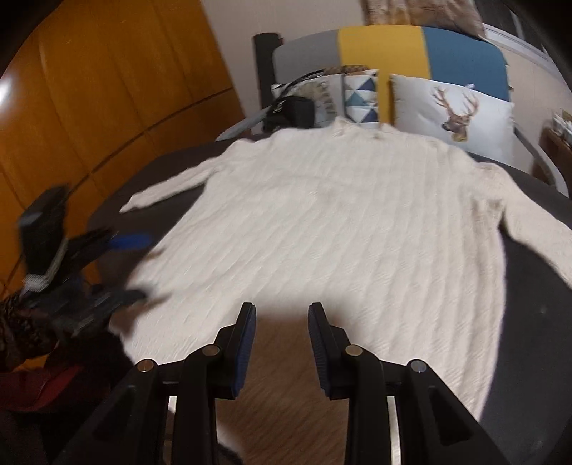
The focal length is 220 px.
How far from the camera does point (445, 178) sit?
0.734ft

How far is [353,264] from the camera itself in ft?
0.595

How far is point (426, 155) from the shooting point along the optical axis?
0.883ft

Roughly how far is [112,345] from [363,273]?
0.286 metres

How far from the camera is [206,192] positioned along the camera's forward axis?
33.3 cm

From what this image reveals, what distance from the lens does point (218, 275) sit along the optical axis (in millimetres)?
214

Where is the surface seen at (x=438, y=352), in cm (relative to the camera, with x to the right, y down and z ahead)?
(10.7, 7.0, 11.0)

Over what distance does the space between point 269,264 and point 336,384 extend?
0.484ft

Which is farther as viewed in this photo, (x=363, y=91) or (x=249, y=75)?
(x=249, y=75)

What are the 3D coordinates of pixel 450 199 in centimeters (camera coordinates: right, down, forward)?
(19.8, -6.0, 19.9)

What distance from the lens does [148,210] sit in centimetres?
41.1

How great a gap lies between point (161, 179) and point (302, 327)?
0.610 m

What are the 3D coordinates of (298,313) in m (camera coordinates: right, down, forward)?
(0.012, 0.049, 0.164)

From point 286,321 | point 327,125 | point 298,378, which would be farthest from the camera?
point 327,125

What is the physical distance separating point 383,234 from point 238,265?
0.473 ft

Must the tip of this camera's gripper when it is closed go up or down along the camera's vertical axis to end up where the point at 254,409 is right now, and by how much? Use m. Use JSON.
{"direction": "down", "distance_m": 0.073}

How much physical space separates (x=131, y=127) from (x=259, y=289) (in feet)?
3.863

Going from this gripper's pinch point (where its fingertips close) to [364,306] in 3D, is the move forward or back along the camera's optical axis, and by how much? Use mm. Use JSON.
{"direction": "forward", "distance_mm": 24}

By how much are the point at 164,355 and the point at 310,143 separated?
396 mm

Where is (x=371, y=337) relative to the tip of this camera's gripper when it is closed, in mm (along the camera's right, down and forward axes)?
(60, 25, 6)

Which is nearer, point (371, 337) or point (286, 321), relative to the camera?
point (371, 337)

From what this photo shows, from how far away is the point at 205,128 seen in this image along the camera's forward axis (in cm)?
120.1

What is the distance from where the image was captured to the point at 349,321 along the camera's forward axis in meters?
0.148

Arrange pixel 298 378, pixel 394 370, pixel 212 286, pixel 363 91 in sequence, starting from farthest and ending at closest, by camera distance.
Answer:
pixel 363 91
pixel 212 286
pixel 298 378
pixel 394 370

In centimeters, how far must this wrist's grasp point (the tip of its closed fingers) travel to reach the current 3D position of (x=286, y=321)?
3.9

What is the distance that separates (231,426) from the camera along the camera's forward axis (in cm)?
11.4

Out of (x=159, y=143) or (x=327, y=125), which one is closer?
(x=327, y=125)
